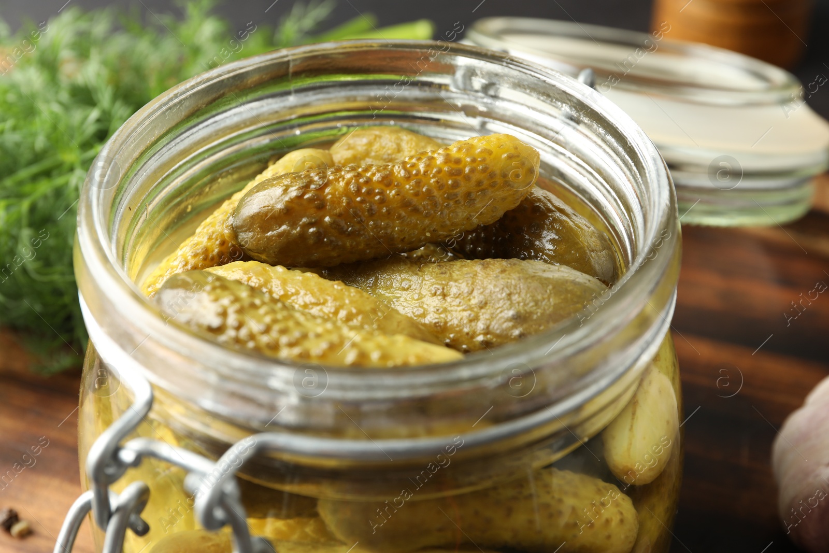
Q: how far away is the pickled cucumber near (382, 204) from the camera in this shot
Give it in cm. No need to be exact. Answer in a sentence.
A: The distance from the camera to the pickled cucumber near (382, 204) is 22 centimetres.
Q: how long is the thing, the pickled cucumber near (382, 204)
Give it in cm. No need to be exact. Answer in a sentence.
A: The longest side of the pickled cucumber near (382, 204) is approximately 5 centimetres.
